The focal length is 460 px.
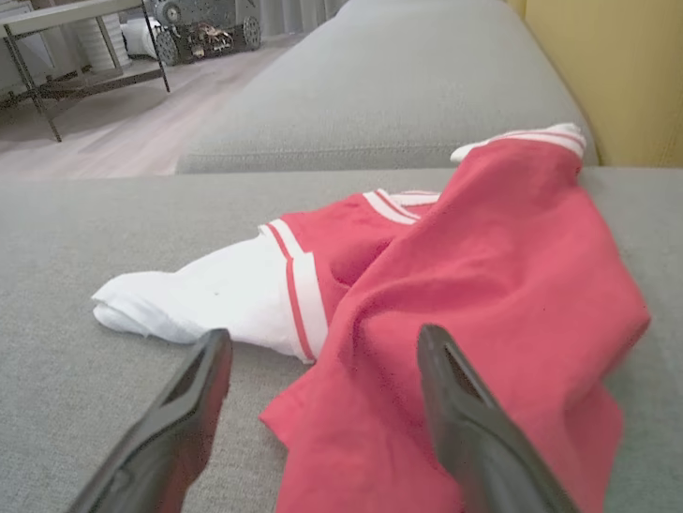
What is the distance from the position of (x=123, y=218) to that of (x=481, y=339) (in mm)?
320

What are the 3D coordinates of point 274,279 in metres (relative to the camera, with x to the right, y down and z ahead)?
(-0.033, 0.011, 0.228)

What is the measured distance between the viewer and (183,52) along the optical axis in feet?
10.182

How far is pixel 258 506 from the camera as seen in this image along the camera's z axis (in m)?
0.162

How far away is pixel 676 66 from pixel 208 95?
7.225 feet

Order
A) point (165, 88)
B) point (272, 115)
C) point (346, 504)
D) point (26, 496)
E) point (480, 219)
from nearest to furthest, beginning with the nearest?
1. point (346, 504)
2. point (26, 496)
3. point (480, 219)
4. point (272, 115)
5. point (165, 88)

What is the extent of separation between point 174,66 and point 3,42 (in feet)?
3.366

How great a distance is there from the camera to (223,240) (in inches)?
12.59

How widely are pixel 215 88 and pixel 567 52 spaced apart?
197.4 cm

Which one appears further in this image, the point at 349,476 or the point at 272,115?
the point at 272,115

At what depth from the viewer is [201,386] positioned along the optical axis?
8.8 centimetres

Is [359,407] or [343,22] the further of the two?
[343,22]

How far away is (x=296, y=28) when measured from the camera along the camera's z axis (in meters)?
3.605

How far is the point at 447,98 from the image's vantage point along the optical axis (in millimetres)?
623

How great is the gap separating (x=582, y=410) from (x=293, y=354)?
11.7cm

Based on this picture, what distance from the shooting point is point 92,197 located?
1.418ft

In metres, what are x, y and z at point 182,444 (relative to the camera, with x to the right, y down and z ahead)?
(-0.028, 0.033, 0.076)

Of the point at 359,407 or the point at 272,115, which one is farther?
the point at 272,115

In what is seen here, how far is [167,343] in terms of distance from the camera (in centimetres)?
23.9

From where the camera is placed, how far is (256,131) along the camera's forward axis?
2.086 feet

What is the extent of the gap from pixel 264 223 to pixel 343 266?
12.6 cm

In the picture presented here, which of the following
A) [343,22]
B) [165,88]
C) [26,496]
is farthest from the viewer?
[165,88]

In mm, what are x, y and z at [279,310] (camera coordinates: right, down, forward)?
(-29, 25, 212)
